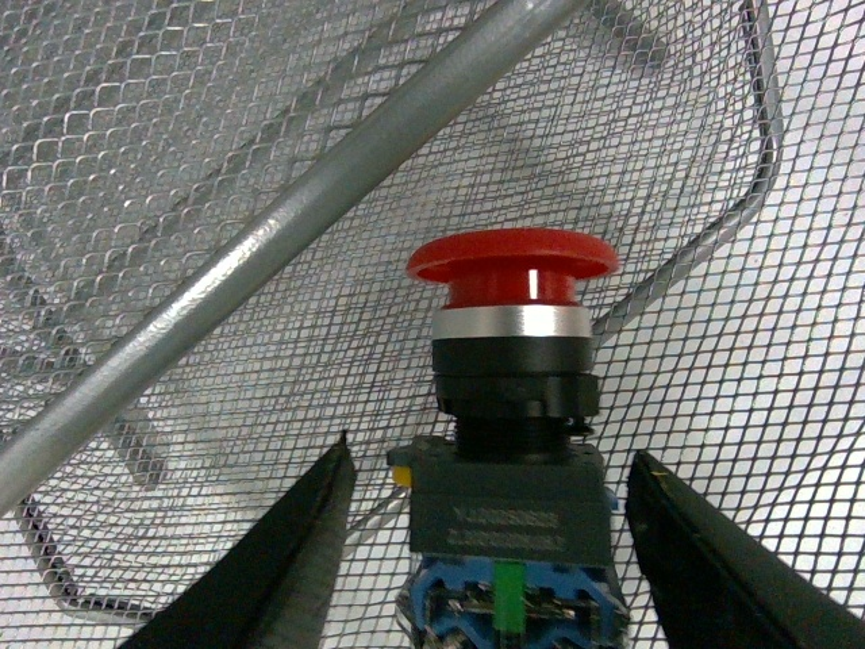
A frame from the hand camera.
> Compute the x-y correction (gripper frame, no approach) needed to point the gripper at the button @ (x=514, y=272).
5 mm right, 32 mm up
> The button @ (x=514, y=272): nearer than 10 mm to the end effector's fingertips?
no
